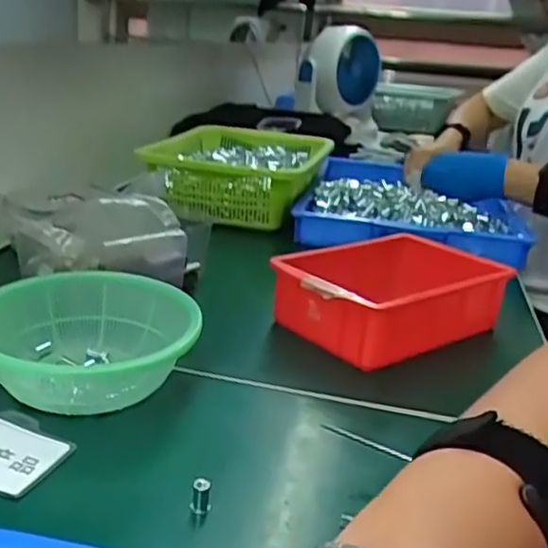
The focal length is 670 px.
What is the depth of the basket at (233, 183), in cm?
100.6
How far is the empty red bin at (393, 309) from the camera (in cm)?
62.0
